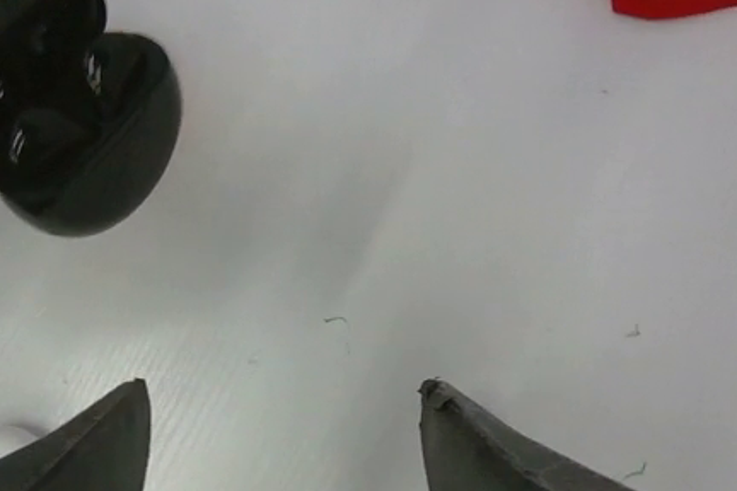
The longest visible dimension of the black earbud @ (86, 154) is 4.5 centimetres.
The width across the black earbud @ (86, 154) works out to 3.0 centimetres.
The distance from the camera to the black earbud @ (86, 154) is 13.5 centimetres.
